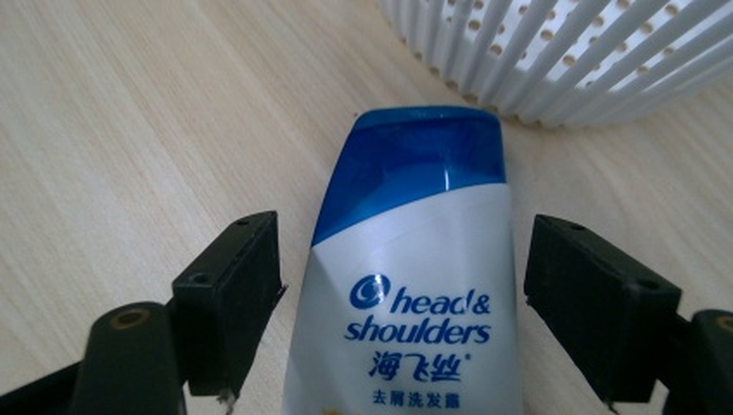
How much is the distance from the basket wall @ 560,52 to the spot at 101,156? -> approx. 14.8 centimetres
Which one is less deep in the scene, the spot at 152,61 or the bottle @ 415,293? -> the bottle @ 415,293
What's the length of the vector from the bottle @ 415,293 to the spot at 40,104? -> approx. 15.2 centimetres
